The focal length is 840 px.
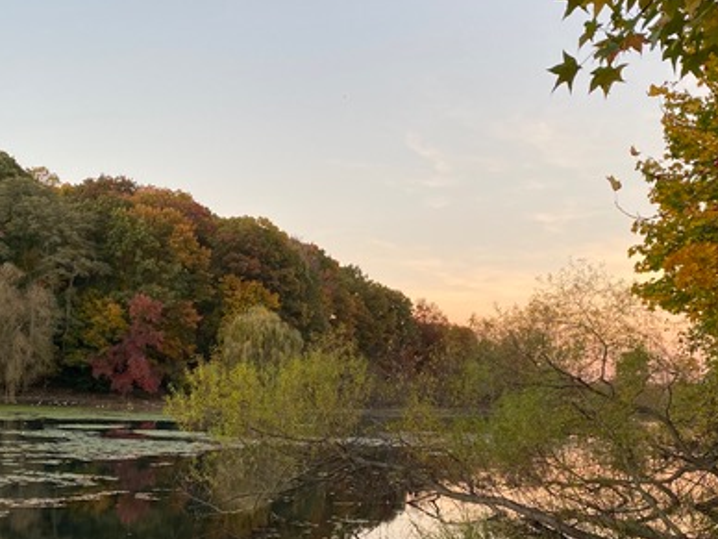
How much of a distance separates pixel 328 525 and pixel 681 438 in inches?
294

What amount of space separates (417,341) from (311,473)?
63.4 m

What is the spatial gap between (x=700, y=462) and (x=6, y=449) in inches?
856

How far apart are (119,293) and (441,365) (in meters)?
42.4

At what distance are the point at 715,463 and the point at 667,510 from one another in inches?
61.2

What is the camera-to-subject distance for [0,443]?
28.3m

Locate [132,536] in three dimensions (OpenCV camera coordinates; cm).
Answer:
(-415, 489, 1541)

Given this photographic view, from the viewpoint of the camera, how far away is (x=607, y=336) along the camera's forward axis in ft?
44.8

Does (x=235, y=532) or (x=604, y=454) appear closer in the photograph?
(x=604, y=454)

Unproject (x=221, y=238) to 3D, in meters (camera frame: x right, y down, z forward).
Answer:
(-9.83, -2.20, 61.08)

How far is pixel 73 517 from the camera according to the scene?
54.4ft

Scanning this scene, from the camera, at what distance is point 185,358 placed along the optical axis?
2222 inches

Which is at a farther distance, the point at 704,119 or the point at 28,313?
the point at 28,313

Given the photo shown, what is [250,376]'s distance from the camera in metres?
16.7

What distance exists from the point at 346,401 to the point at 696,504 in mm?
6674

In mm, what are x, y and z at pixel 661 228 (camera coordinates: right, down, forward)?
(4098, -549, 11250)

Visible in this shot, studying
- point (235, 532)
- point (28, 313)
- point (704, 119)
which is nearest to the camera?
point (704, 119)

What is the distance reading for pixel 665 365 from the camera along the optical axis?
44.3 feet

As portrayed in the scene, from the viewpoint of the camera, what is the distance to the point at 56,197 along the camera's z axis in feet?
184

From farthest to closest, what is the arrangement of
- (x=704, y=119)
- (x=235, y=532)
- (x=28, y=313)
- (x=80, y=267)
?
(x=80, y=267), (x=28, y=313), (x=235, y=532), (x=704, y=119)

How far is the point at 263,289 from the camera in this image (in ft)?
193

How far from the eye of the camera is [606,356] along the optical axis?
44.3 feet

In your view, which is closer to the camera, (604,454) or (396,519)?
(604,454)
